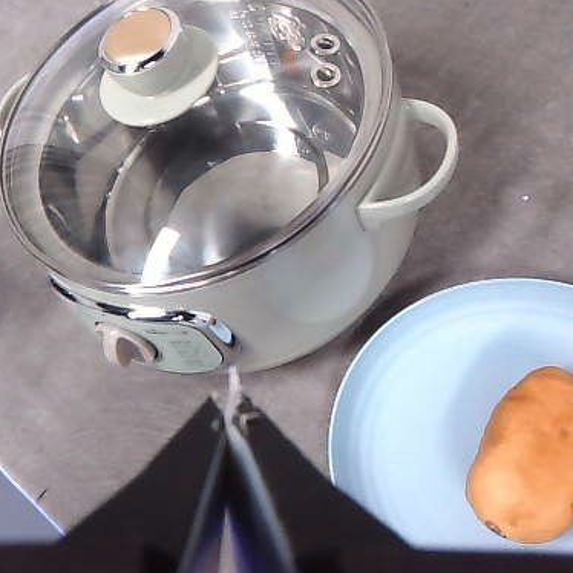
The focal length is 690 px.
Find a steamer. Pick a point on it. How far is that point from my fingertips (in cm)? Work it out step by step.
Where the fingertips would meet: at (229, 411), depth ≈ 13.4 cm
Steamer: at (233, 296), depth ≈ 35.9 cm
Forward = object depth - fingertip depth = 35.9 - 13.4 = 22.5 cm
Right of the fingertips ≈ 0.2 cm
Down from the fingertips ≈ -1.6 cm
Distance = √(forward² + right² + down²) = √(22.5² + 0.2² + (-1.6)²) = 22.6 cm
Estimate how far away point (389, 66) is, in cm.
36.7
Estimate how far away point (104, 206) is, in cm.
49.6
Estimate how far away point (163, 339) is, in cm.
38.9
